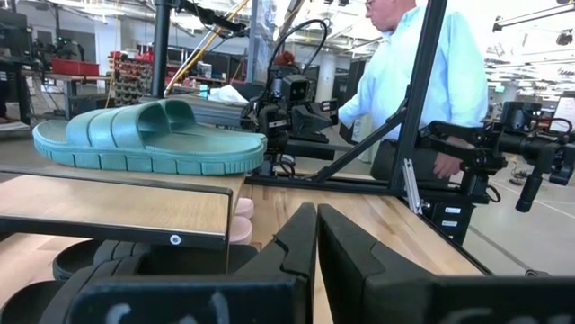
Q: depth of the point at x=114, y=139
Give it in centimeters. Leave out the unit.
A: 28.5
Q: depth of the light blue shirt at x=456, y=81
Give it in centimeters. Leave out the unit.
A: 79.7
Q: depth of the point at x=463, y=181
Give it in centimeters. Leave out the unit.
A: 80.0
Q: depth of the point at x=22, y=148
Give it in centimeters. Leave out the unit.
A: 266.0
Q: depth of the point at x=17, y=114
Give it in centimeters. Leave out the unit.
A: 305.8
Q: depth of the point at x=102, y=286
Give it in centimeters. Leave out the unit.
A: 3.5
